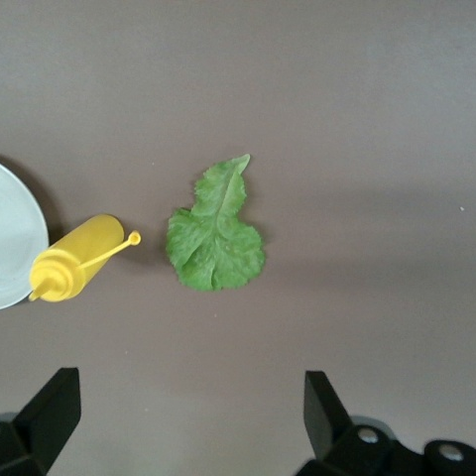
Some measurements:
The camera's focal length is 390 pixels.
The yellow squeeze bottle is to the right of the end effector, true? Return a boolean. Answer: False
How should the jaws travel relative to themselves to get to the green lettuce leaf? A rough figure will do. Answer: Right by 1 centimeter / up by 1 centimeter / forward by 29 centimeters.
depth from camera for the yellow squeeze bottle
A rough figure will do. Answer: About 32 centimeters.
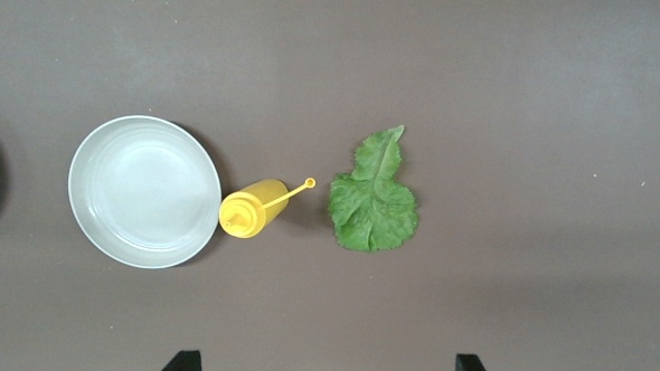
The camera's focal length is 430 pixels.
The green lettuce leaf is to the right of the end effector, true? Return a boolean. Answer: True
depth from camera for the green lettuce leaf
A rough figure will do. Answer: About 56 centimeters.
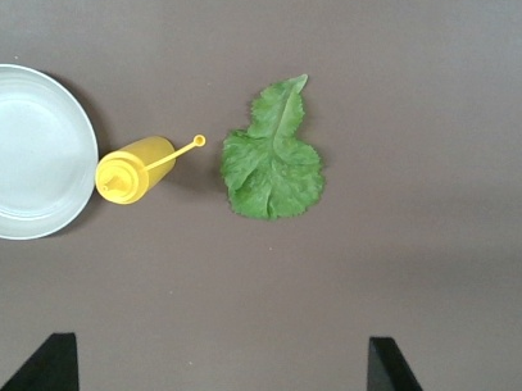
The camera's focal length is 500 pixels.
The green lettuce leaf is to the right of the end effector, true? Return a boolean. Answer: True
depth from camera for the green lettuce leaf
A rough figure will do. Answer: About 56 centimeters.
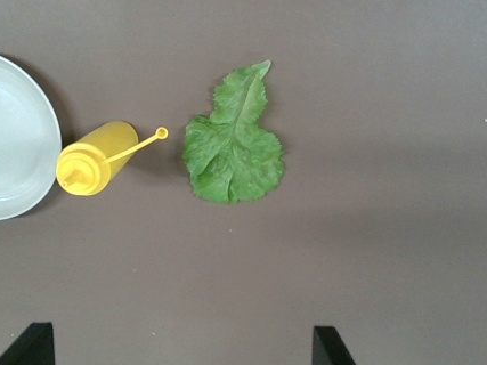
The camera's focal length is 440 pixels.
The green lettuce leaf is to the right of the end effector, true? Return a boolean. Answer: True
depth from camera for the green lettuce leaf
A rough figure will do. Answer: About 50 centimeters.
